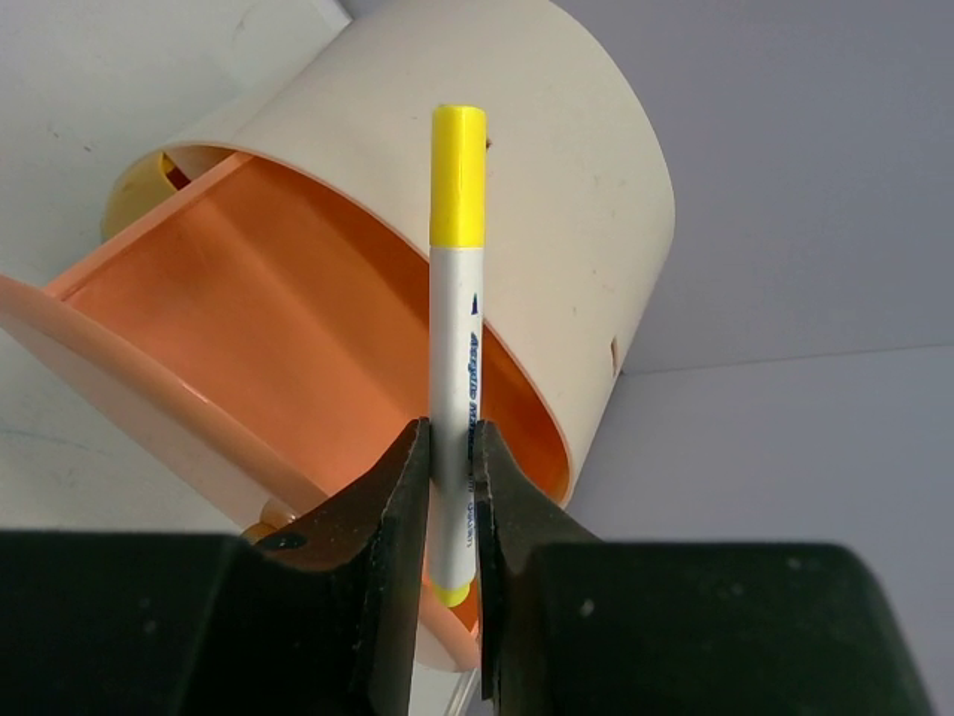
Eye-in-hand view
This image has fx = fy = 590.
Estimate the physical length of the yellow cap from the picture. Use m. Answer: 0.03 m
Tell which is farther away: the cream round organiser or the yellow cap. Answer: The cream round organiser
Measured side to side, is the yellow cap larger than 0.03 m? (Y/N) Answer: N
